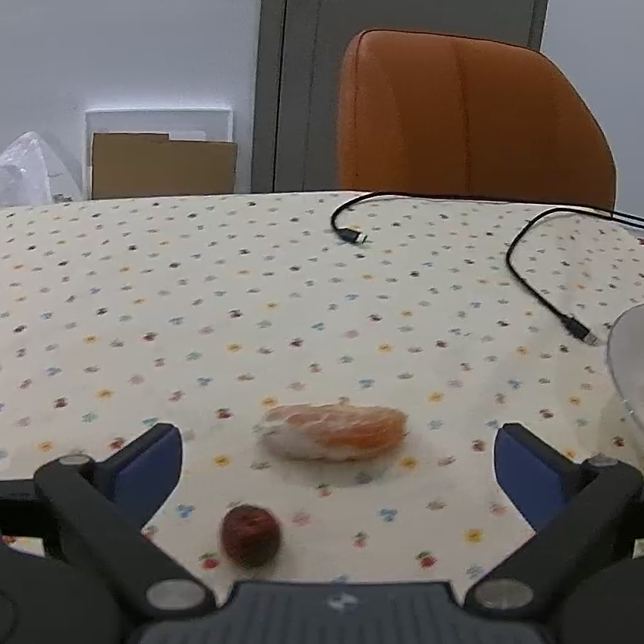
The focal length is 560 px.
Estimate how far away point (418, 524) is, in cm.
23.6
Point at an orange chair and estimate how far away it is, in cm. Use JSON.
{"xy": [467, 119], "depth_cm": 73.1}
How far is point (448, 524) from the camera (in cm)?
23.7
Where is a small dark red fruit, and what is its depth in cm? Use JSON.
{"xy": [250, 535], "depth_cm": 20.2}
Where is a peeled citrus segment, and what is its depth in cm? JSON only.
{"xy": [333, 431], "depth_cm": 25.5}
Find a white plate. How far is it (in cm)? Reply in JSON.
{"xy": [640, 338], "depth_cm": 32.9}
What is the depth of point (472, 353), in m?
0.35
